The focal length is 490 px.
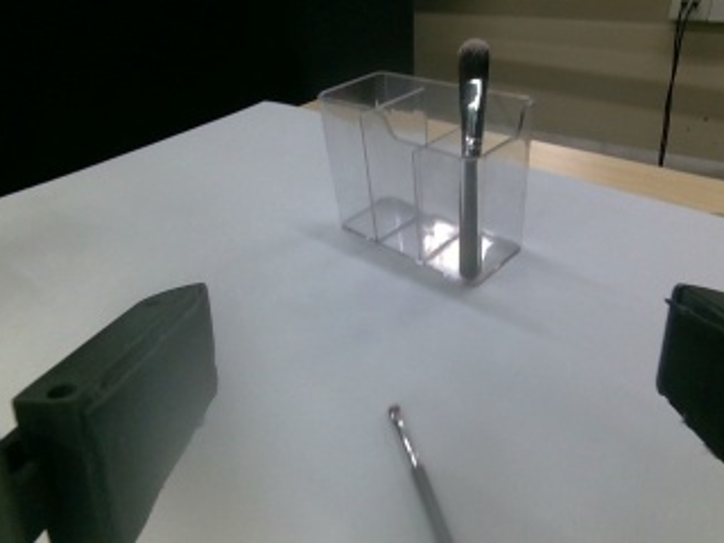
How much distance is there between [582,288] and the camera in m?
0.284

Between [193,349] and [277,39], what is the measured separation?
1057 mm

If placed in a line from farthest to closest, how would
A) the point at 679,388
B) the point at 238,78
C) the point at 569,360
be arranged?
the point at 238,78, the point at 569,360, the point at 679,388

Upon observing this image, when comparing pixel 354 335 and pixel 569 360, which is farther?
pixel 354 335

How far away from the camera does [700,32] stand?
3.632ft

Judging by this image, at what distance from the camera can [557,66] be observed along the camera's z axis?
4.499 feet

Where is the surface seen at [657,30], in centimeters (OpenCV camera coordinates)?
(73.2, -59.8, 116.3)

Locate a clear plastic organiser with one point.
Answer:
(428,173)

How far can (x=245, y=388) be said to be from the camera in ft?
0.846

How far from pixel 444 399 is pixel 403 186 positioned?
0.424 feet

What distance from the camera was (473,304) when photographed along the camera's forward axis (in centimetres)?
28.6

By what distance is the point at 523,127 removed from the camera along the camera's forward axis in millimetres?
266

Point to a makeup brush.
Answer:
[469, 152]

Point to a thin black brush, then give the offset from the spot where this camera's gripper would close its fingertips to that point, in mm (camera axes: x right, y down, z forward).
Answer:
[419, 469], offset (8, 77, 93)

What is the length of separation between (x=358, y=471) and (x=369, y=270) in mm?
145

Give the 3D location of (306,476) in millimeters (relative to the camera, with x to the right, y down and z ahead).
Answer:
(-23, 88, 212)

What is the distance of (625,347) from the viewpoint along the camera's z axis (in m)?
0.243

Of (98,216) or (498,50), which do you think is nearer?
(98,216)

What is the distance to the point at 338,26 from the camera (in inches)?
44.18

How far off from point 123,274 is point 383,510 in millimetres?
260
